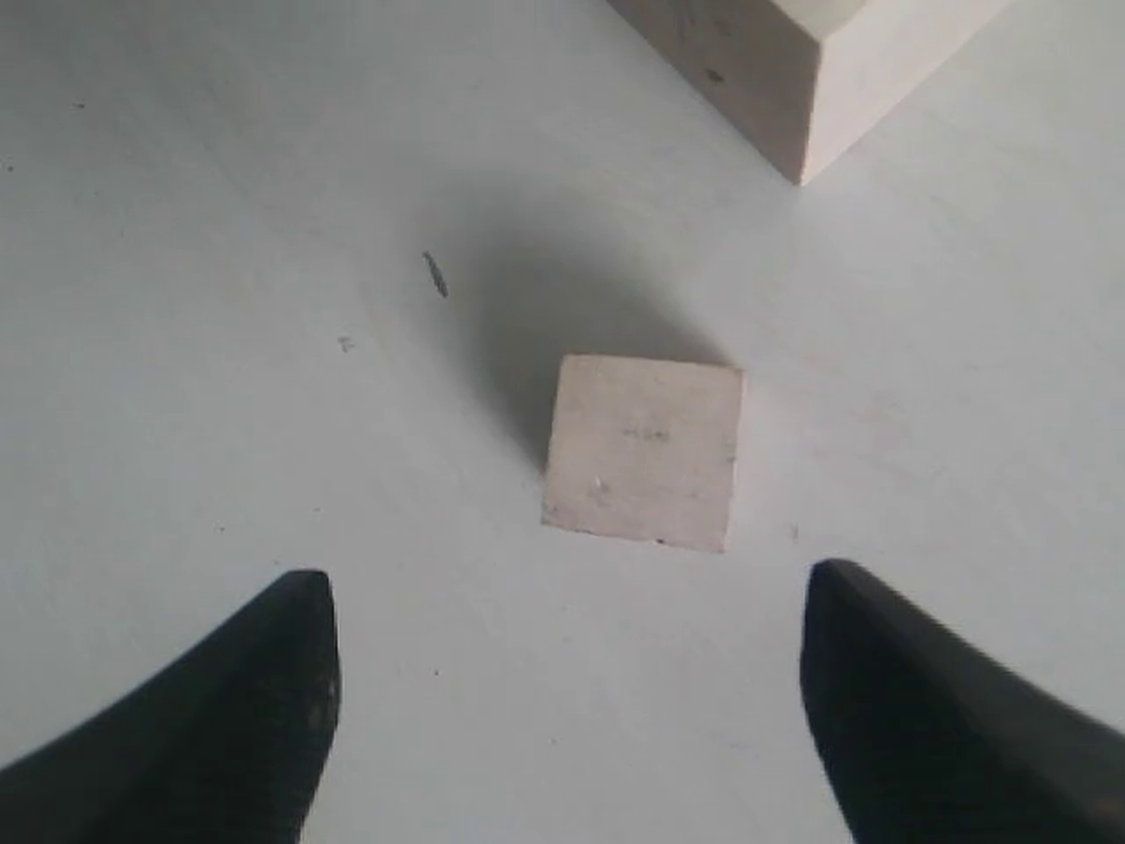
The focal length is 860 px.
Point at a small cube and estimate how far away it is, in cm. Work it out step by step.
Location: (642, 458)
Edges: (550, 440), (735, 461)
Size in the image = sqrt((735 - 550)**2 + (461 - 440)**2) = 186 px
Actual size ~ 3.9 cm
Distance from the camera = focal length * actual size / size in the image = 860 * 3.9 / 186 = 18.0 cm
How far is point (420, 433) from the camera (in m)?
0.235
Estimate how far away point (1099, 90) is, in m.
0.205
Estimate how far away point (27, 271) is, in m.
0.270
